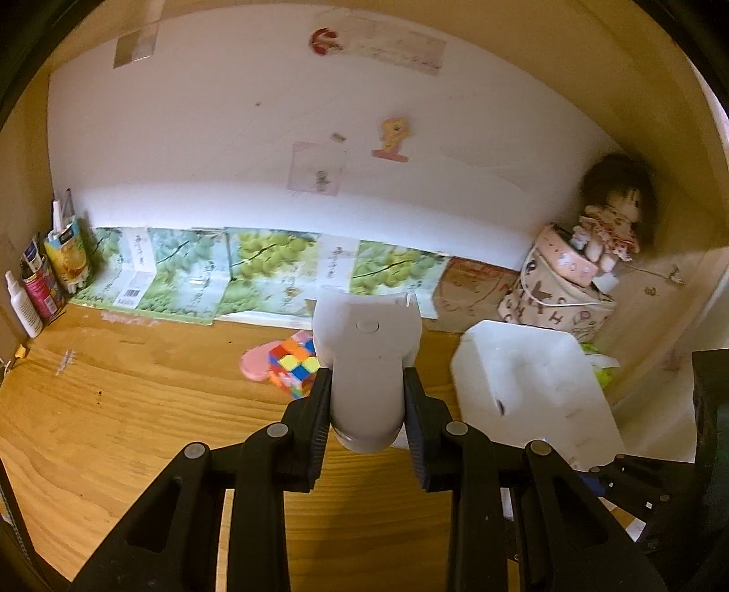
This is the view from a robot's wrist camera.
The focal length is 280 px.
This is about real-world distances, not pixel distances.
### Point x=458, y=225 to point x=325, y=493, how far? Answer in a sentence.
The vector from point x=458, y=225 to point x=325, y=493 has a length of 16.4 inches.

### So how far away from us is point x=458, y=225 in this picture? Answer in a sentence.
Point x=458, y=225 lies at roughly 16.5 inches from the camera.

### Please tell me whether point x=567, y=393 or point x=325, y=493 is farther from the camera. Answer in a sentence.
Given point x=567, y=393 and point x=325, y=493, the farther one from the lens is point x=567, y=393.

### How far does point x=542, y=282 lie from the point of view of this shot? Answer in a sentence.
The distance between the lens and point x=542, y=282 is 16.1 inches.

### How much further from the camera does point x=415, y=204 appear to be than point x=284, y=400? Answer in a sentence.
With point x=284, y=400 set to zero depth, point x=415, y=204 sits at 2.9 inches.

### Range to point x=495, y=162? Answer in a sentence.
By my estimate, point x=495, y=162 is 13.6 inches from the camera.

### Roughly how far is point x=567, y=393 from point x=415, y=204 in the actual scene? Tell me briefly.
Straight-line distance, point x=567, y=393 to point x=415, y=204: 16.5 inches.

